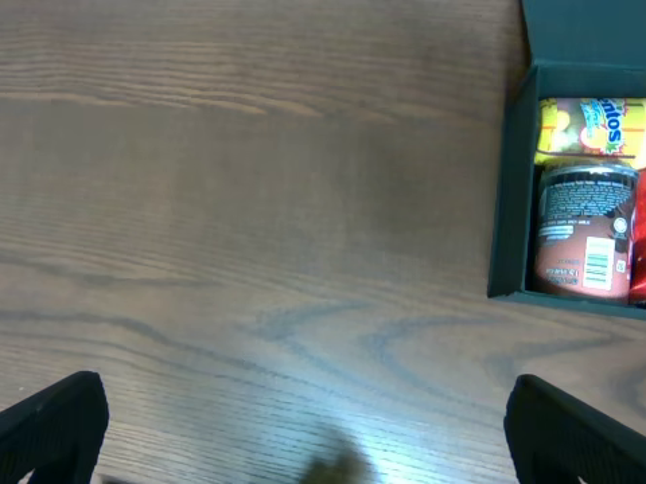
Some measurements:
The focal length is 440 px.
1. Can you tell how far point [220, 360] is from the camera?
Approx. 413 mm.
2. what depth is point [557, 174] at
Approx. 354 mm.
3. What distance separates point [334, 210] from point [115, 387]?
Approx. 278 mm.
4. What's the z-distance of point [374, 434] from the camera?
Approx. 386 mm.
